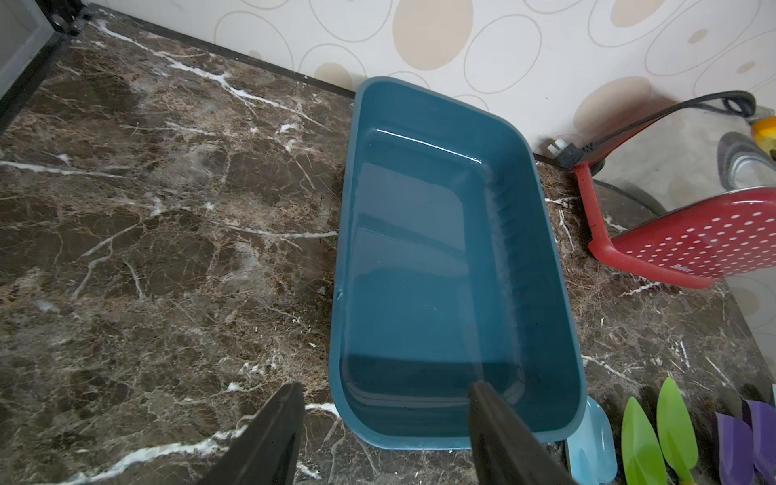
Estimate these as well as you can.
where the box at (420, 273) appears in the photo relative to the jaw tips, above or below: above
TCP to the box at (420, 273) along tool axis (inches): 8
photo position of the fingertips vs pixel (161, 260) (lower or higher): lower
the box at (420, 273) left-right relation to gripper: right
